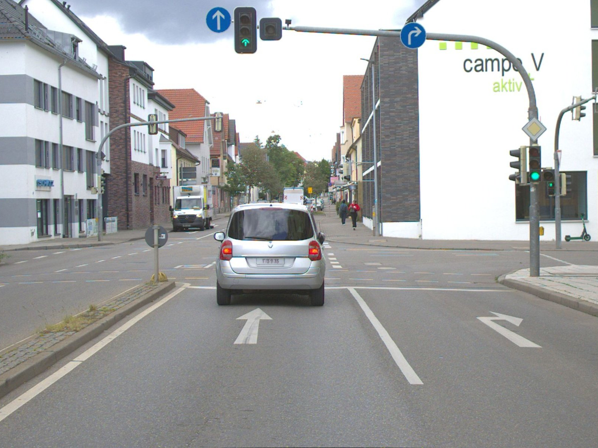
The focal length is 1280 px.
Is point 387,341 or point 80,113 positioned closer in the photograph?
point 387,341

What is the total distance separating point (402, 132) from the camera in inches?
2305

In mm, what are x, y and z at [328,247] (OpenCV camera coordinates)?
(439, 346, 18898)

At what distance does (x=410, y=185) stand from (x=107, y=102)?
933 inches

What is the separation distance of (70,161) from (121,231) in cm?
743

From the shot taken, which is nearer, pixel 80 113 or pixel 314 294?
pixel 314 294

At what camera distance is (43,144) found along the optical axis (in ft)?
193

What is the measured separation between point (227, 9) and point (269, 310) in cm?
1253

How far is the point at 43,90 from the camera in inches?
2320

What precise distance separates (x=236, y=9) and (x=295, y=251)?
38.9 feet

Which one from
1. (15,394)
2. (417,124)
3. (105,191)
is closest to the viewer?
(15,394)

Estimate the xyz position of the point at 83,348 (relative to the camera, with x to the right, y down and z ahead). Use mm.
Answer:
(-2204, 1262, 13130)

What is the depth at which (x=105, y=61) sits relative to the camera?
2996 inches

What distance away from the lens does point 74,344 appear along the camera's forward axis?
41.9 feet

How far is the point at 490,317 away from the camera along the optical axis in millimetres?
17618

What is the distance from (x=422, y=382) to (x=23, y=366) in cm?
343

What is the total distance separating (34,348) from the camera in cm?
1248

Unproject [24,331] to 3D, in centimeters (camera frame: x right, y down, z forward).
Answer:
(-333, 129, 1553)

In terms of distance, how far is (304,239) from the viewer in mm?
18728

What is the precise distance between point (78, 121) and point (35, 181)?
9.61 m

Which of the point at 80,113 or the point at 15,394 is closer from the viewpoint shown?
the point at 15,394

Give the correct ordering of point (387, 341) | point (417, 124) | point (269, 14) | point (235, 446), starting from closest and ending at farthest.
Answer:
point (235, 446), point (387, 341), point (269, 14), point (417, 124)

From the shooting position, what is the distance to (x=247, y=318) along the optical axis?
16931 millimetres
